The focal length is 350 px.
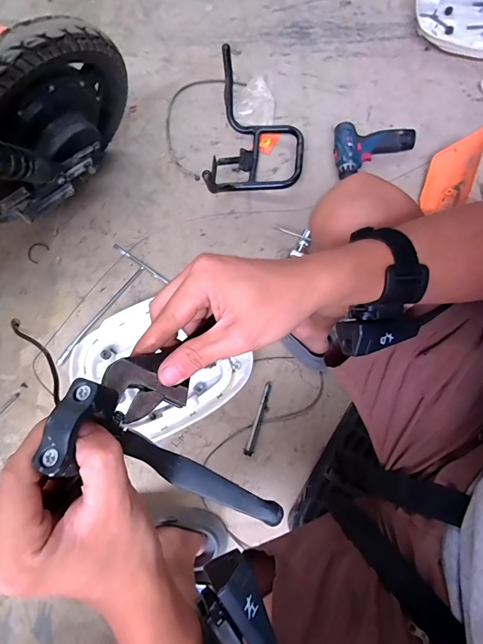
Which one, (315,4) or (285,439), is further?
(315,4)

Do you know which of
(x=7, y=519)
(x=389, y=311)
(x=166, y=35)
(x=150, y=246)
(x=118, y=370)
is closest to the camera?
(x=7, y=519)

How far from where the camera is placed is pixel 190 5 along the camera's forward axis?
0.96 metres

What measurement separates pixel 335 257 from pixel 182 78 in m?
0.91

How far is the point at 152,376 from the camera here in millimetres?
240

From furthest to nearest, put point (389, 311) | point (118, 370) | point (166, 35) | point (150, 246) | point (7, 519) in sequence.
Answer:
1. point (166, 35)
2. point (150, 246)
3. point (389, 311)
4. point (118, 370)
5. point (7, 519)

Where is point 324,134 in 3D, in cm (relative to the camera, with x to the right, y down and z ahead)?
(20.7, -46.6, 88.0)

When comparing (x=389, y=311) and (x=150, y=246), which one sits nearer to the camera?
(x=389, y=311)

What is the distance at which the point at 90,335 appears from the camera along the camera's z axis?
2.427ft

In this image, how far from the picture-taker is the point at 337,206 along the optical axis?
0.34 m

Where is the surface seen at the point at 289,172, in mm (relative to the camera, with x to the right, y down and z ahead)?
(116, -358, 850)

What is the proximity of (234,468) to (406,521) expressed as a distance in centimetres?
39.6

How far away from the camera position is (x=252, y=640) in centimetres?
24.8

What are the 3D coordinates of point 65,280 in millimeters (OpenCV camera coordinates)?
(-398, -93, 802)

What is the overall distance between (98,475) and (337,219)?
0.949 ft

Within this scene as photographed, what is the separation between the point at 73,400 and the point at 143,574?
110mm

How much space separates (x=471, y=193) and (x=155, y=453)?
35.67 inches

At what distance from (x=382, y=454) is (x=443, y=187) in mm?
697

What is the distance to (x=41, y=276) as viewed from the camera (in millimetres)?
807

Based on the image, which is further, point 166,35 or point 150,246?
point 166,35

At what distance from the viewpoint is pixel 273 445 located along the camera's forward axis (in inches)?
28.20

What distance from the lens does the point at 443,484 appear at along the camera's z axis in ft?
1.16

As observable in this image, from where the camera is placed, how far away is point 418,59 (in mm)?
926
